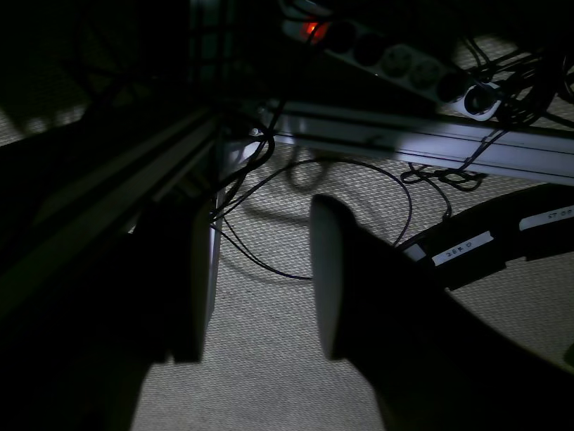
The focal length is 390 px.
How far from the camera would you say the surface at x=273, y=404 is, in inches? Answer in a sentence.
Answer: The distance from the camera to the surface at x=273, y=404 is 46.5 in.
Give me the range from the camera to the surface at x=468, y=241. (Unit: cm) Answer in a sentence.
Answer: From the viewpoint of this photo, the surface at x=468, y=241 is 92.1 cm away.
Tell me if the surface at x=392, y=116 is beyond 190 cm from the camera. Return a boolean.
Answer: false
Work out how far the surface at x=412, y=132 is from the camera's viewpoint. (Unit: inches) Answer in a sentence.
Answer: The distance from the camera to the surface at x=412, y=132 is 31.9 in.
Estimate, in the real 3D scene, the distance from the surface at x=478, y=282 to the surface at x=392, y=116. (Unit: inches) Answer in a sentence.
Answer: Between the surface at x=478, y=282 and the surface at x=392, y=116, the distance is 20.0 in.
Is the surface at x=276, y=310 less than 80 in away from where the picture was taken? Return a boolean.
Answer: true
